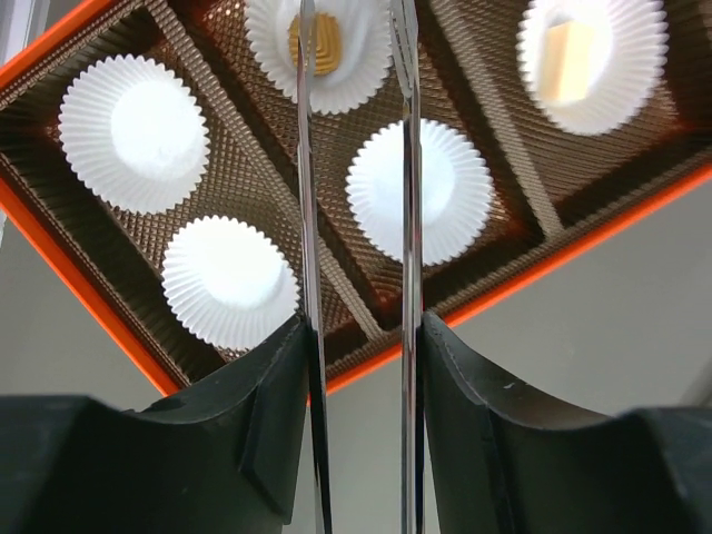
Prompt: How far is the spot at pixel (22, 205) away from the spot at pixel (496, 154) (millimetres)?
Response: They're about 225 mm apart.

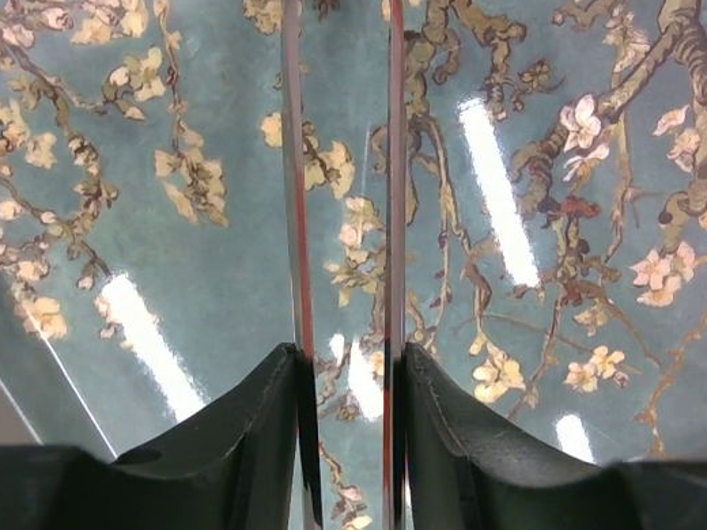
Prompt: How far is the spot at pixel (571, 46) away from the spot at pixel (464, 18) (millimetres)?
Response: They're about 38 mm apart.

